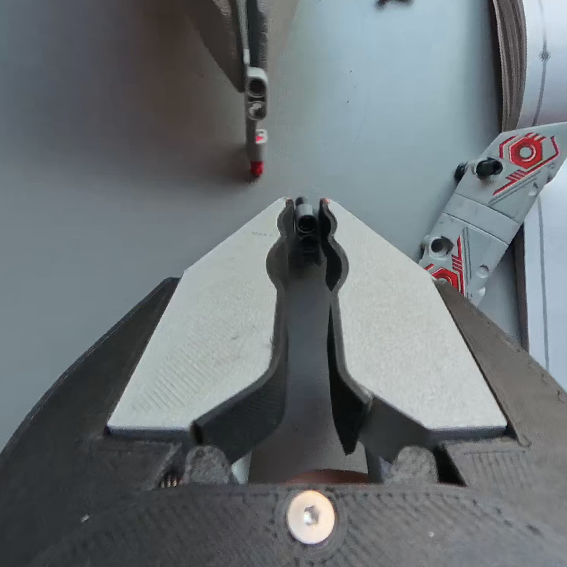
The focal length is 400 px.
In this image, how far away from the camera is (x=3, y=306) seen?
153 mm

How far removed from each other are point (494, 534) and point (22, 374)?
154 millimetres

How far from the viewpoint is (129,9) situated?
16.0 centimetres

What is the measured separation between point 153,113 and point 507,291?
154mm

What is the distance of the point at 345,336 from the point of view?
0.081 meters

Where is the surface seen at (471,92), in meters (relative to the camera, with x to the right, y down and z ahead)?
(0.078, -0.079, 0.153)

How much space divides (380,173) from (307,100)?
4.2 cm

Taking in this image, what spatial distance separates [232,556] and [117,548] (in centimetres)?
1.4

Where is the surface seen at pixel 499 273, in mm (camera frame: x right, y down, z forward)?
(83, -5, 149)

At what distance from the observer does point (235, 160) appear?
15.4cm

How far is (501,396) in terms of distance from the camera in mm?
69

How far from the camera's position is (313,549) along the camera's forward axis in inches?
2.01

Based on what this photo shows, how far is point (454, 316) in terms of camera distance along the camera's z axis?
0.278 ft

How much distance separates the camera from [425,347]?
3.09 inches

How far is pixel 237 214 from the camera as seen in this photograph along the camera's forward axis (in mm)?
153

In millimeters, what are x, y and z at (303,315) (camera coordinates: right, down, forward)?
(8, 11, 150)

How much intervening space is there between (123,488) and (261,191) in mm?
113
